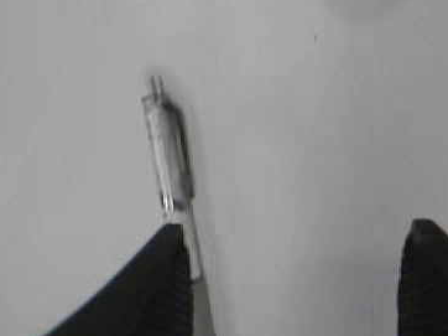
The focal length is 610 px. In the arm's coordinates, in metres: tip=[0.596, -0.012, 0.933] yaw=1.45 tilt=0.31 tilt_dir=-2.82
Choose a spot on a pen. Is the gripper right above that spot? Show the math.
Pen: pixel (177, 211)
Going straight down, the gripper lands at: (330, 122)
Gap right in the picture ≈ -0.068 m
Gap up in the picture ≈ -0.042 m
Picture right, in the arm's axes = (cos(yaw), sin(yaw)) = (cos(1.45), sin(1.45)) = (0.121, 0.993)
Picture up, in the arm's axes = (-sin(yaw), cos(yaw)) = (-0.993, 0.121)
Move = gap right × picture right + gap up × picture up = -0.068 × (0.121, 0.993) + (-0.042) × (-0.993, 0.121) = (0.033, -0.073) m
New position = tip + move = (0.596, -0.012) + (0.033, -0.073) = (0.629, -0.085) m
Distance to move = √(0.033² + (-0.073)²) = 0.080 m
Lined up (within 0.02 m)? 0.080 ≥ 0.02, so no
